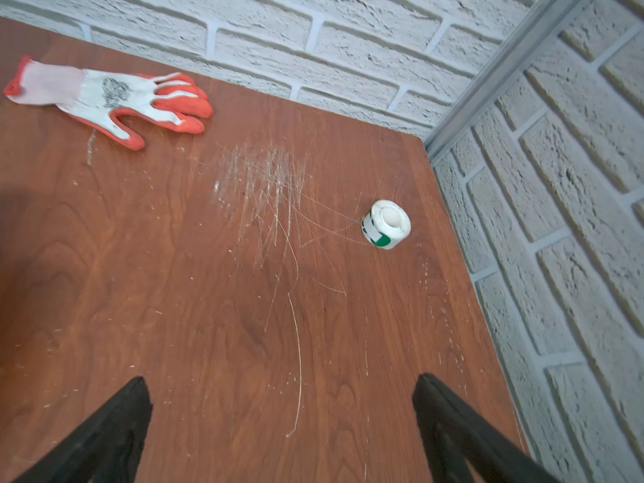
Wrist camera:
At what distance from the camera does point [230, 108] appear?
It's roughly 0.40 meters from the lens.
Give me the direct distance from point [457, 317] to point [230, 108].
0.42 meters or so.
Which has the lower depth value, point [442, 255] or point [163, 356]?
I'd say point [163, 356].
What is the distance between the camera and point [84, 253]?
Point [84, 253] sits about 0.22 meters away.
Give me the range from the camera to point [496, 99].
The depth is 0.50 meters.
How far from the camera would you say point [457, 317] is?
0.36 meters or so.
